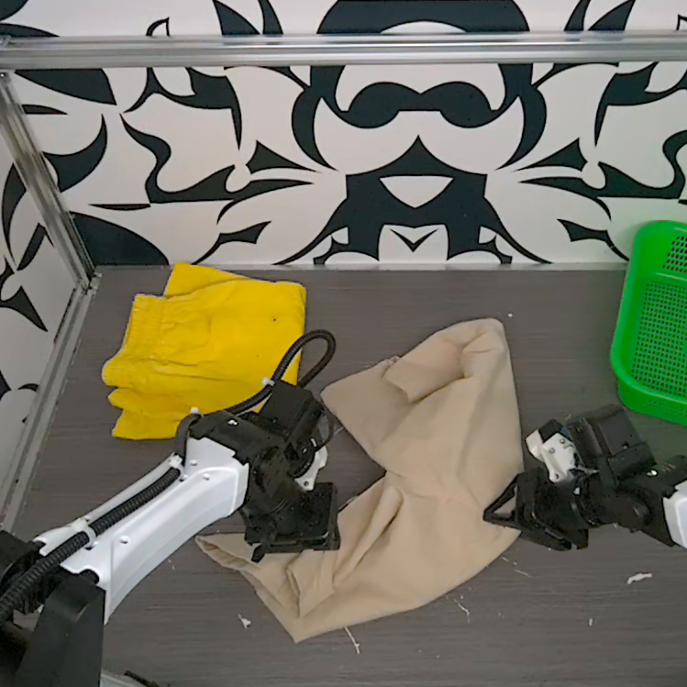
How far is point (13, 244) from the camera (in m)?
1.07
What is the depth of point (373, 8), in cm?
92.7
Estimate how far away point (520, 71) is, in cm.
100.5
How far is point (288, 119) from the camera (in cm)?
107.0
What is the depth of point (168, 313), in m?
1.11
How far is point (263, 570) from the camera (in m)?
0.82
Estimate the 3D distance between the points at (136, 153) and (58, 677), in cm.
85.9
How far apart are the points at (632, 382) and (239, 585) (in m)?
0.60
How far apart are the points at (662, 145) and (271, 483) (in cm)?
84.4
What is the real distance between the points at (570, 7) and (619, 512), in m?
0.67
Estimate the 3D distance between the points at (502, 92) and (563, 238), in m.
0.32
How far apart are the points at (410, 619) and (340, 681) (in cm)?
10.7
